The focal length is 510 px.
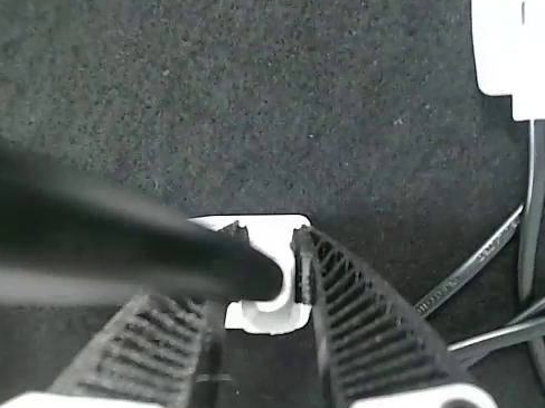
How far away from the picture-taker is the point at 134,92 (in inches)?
5.68

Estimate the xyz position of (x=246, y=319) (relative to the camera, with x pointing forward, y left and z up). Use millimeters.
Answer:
(125, 6, -28)

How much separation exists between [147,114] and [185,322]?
7.0 centimetres

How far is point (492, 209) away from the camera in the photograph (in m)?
0.131

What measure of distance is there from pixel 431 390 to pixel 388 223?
62 millimetres

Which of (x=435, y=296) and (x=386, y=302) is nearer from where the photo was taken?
(x=386, y=302)

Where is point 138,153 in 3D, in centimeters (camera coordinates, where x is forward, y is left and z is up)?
(14.8, 3.8, 1.5)

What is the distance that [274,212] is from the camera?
14.3cm

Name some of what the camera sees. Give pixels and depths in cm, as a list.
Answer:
- small white connector (271, 313): 12.3 cm

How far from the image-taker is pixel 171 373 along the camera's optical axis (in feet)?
0.284

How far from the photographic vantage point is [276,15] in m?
0.133

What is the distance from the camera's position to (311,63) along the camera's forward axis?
0.133 metres

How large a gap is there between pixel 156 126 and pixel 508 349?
0.115 meters

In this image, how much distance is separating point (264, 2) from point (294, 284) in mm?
74

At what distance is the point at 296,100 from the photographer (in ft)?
0.446

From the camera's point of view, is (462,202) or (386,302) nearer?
(386,302)

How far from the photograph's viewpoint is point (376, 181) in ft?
0.445

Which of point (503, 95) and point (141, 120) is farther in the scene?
point (141, 120)
